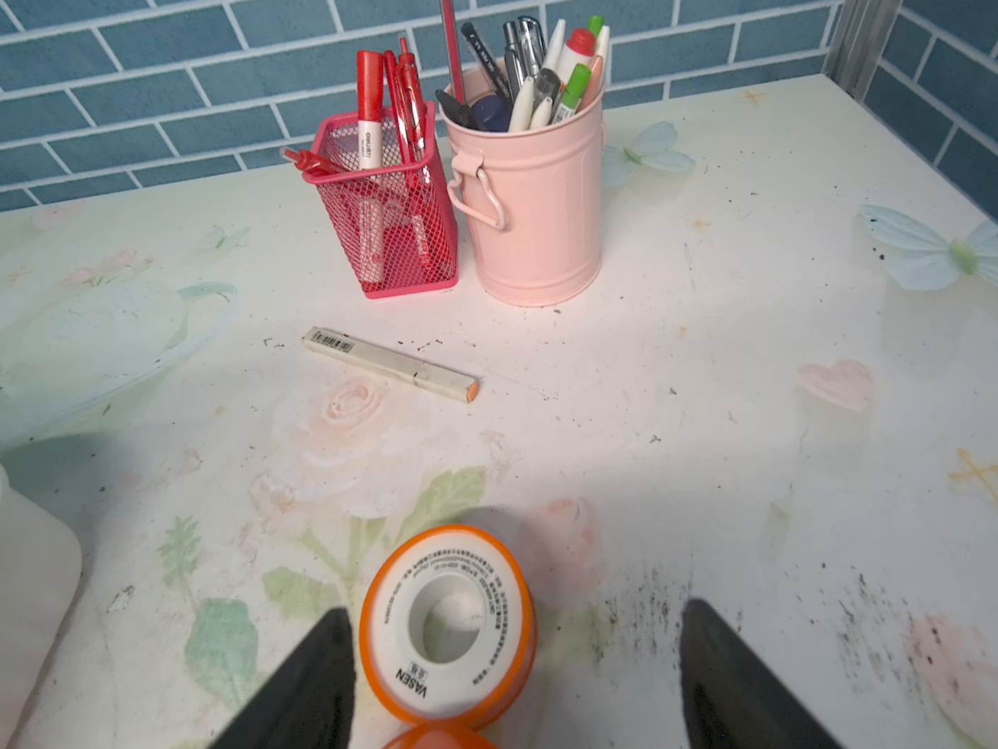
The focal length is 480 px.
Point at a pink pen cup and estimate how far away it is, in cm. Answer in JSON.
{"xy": [522, 186], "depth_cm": 26.4}
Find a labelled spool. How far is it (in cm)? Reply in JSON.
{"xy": [457, 677], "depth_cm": 18.6}
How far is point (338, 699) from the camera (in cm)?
8.5
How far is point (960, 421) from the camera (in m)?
0.245
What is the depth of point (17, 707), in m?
0.209
